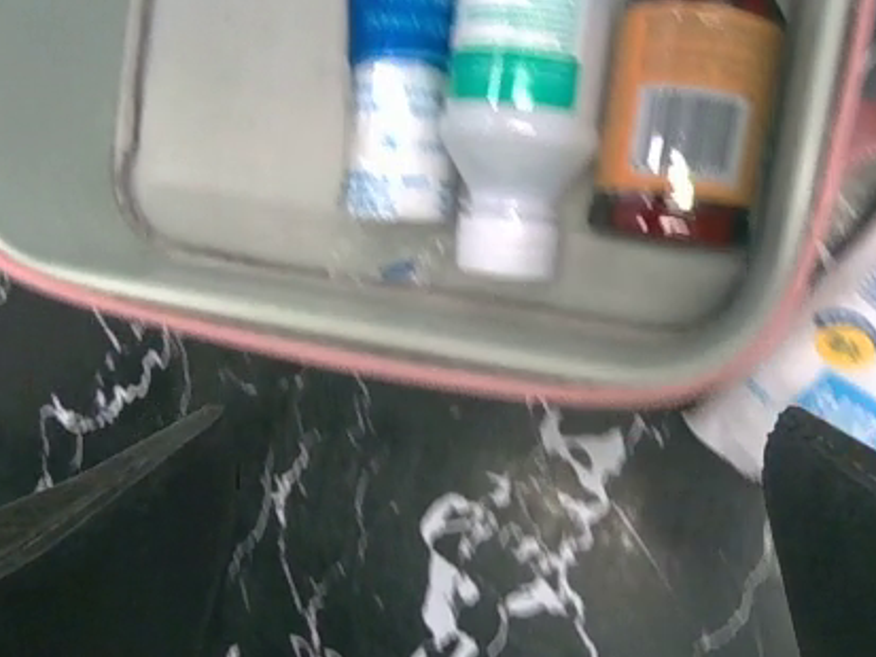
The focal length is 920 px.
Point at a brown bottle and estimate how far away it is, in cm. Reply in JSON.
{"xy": [698, 41], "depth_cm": 23.3}
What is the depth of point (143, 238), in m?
0.30
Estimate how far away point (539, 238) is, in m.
0.25
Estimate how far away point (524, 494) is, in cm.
30.0
